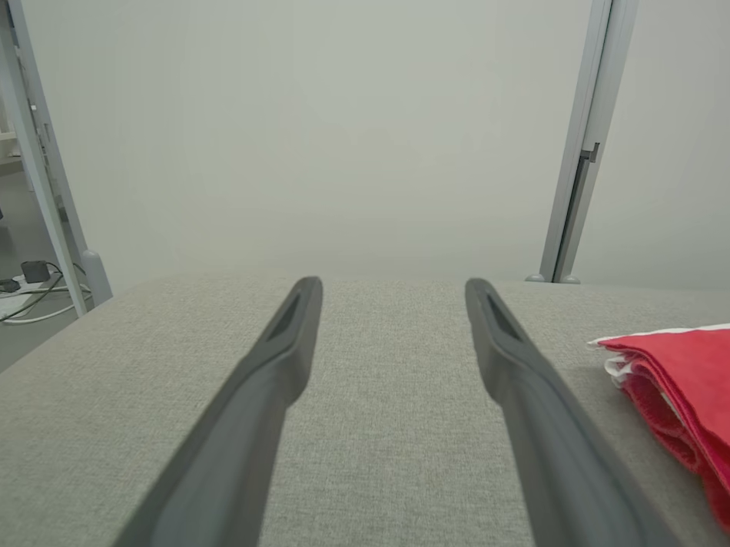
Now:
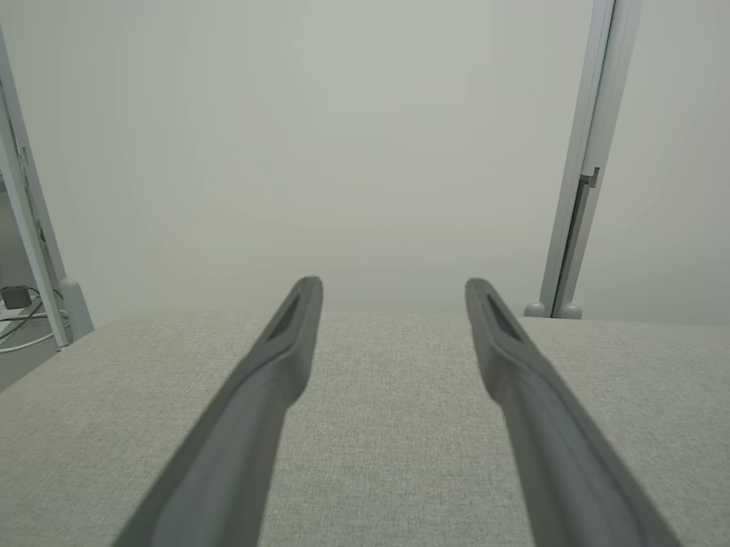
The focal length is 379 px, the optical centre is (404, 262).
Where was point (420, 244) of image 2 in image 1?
[426, 218]
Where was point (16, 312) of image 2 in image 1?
[36, 285]
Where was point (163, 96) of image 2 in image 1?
[179, 73]
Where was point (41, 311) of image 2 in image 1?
[61, 285]
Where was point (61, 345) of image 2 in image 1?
[80, 315]
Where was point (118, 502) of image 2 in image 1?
[165, 419]
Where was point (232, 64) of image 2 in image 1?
[246, 42]
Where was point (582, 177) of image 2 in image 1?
[583, 153]
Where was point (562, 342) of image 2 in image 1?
[556, 300]
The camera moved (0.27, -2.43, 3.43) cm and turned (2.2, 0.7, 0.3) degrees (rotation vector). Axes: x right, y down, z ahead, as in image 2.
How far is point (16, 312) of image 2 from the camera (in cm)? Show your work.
Match in image 1: (36, 285)
Lens distortion: too large to triangulate
Depth ≈ 111.2 cm
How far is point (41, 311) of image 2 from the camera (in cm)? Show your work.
Match in image 1: (61, 285)
Lens distortion: too large to triangulate
Depth ≈ 113.8 cm
